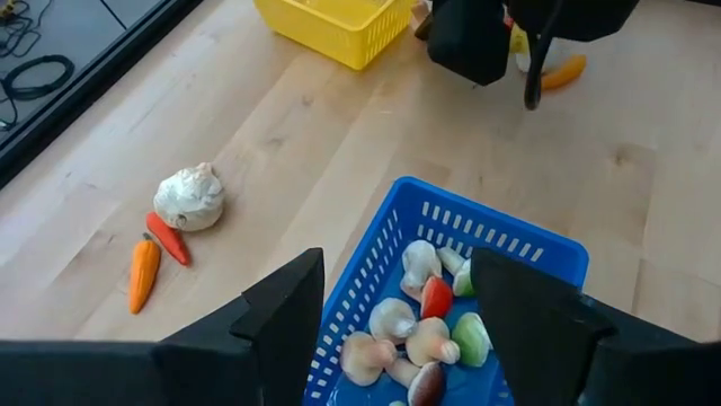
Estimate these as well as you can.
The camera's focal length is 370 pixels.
Query: Could you work out the distance between the garlic bulb located at (188, 196) and the blue basket located at (424, 213)? Reply in plain English.
Result: Estimated: 6.3 inches.
Query: I'm trying to figure out if the red carrot located at (169, 236) or the toy mushroom located at (368, 354) is closer to the camera. Which? Reply in plain English.
Result: Pretty sure it's the toy mushroom.
Query: Distance of the garlic bulb located at (188, 196) from the lens? Reply in plain English.
Result: Its depth is about 9.9 inches.
Query: Measure the width of the garlic bulb located at (188, 196) from the image. Reply in plain English.
Result: Somewhere near 1.9 inches.
Query: Does the toy mushroom located at (368, 354) stretch wider than 0.54 inches? Write 1 for yes and 0 for no.
Result: 1
Query: Depth to the blue basket located at (424, 213), please. Reply in plain English.
Result: The blue basket located at (424, 213) sits about 9.2 inches away.
